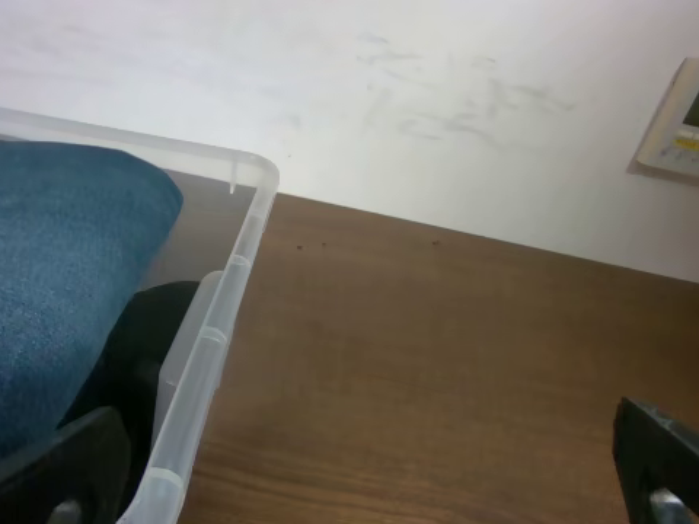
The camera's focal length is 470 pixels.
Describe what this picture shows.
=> A clear plastic bin holding blue and black fabric sits on a brown wood surface against a scuffed white wall, with gripper fingers at the lower corners and part of a pale wall-mounted device at the right.
Which one is more in the foreground, the spot at pixel (393, 488) or the spot at pixel (474, 307)? Answer in JSON.
=> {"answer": "spot at pixel (393, 488)"}
Between the spot at pixel (677, 438) and the spot at pixel (631, 156), what's closest to the camera? Answer in JSON.
=> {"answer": "spot at pixel (677, 438)"}
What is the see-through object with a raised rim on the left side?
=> It is a clear plastic storage bin.
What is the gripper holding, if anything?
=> Nothing that can be seen.
Find the distance between the blue jeans at (8, 277) and the camera. I need it in centimeters. Answer in JSON.
=> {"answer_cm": 18.0}
